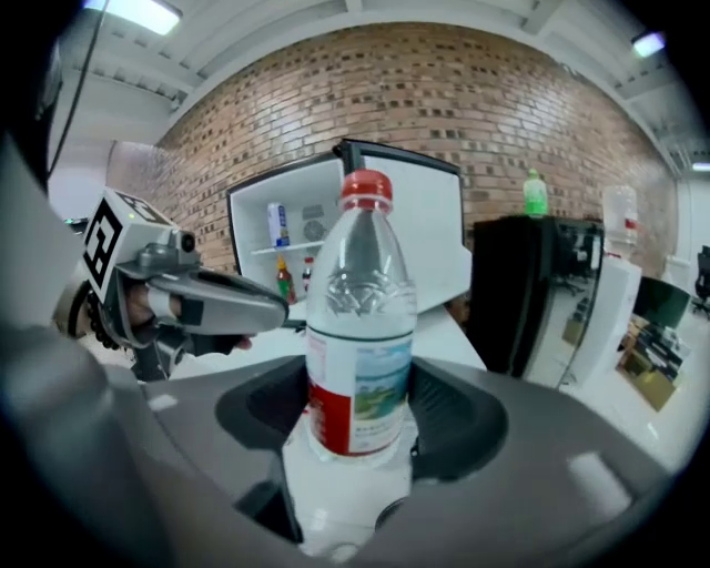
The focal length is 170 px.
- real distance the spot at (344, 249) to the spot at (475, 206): 862mm
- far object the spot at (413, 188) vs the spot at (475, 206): The spot at (475, 206)
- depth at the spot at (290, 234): 646mm
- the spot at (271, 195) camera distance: 499mm
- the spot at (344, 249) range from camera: 75mm
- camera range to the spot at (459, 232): 475mm
